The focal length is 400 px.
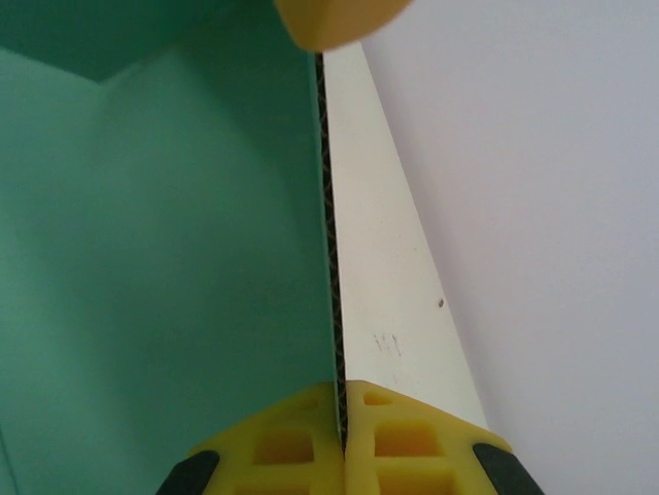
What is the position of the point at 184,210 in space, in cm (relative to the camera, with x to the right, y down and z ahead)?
(-3.5, -0.9, 9.6)

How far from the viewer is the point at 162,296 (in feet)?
0.33

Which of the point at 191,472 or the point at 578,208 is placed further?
the point at 578,208

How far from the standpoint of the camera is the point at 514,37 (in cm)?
33.7

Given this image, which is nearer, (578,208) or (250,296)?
(250,296)

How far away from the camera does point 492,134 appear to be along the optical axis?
0.37 metres

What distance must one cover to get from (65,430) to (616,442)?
19.05 inches

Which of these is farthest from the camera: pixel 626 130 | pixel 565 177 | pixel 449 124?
pixel 449 124

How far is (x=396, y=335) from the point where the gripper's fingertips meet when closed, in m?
0.27

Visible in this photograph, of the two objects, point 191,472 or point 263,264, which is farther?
point 263,264

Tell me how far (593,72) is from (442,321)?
0.27m

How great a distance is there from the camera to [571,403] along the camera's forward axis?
413 mm

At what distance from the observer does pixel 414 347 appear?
380 mm

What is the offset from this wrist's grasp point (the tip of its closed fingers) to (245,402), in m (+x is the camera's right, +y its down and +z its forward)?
(-0.021, 0.001, 0.001)

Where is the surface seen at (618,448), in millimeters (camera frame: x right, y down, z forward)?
(286, 200, 397)

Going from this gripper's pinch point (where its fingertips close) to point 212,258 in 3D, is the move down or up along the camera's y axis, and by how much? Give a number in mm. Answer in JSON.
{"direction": "up", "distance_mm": 33}

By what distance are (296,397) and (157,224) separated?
0.178 feet

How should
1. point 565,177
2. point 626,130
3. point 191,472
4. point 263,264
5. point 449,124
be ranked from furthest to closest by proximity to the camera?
point 449,124 > point 565,177 > point 626,130 > point 263,264 > point 191,472

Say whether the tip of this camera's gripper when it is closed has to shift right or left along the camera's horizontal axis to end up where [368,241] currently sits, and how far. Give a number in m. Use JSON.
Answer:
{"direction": "right", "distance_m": 0.030}

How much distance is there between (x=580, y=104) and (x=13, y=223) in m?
0.38

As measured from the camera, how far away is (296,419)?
7.4cm

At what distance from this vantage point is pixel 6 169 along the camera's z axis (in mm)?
98

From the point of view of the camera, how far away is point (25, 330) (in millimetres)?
100

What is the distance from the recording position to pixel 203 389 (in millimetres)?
98

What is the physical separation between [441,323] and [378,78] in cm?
26.9

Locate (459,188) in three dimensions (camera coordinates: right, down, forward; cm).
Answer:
(13.0, -6.0, 40.8)

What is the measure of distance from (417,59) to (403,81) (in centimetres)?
2.5
